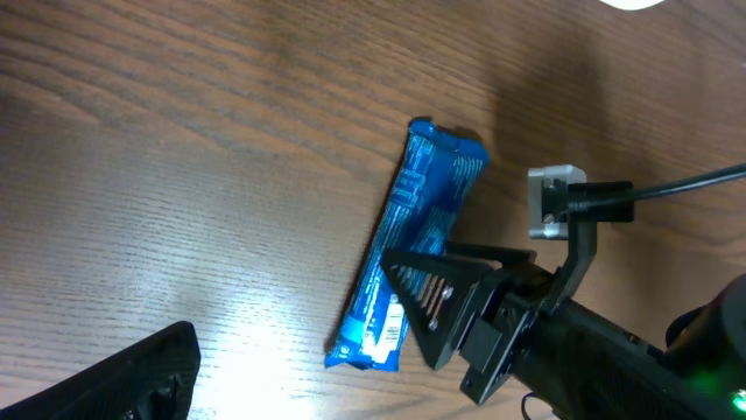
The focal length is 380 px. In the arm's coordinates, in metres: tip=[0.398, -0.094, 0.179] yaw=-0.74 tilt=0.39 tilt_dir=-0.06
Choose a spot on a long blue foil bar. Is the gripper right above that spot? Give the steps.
Long blue foil bar: at (447, 159)
Where the gripper would land: (293, 204)
Offset right in the image ≈ 0.109 m
Offset up in the image ≈ 0.032 m
Image right, in the arm's axes = (cos(yaw), sin(yaw)) = (cos(-0.74), sin(-0.74)) = (0.738, -0.674)
Image up, in the arm's axes = (-sin(yaw), cos(yaw)) = (0.674, 0.738)
Move = offset right × image right + offset up × image up = 0.109 × (0.738, -0.674) + 0.032 × (0.674, 0.738) = (0.102, -0.050) m
New position = tip + move = (0.398, -0.094) + (0.102, -0.050) = (0.500, -0.144) m
Distance to move = √(0.102² + (-0.050)²) = 0.114 m
Lined up (within 0.02 m)? 0.114 ≥ 0.02, so no
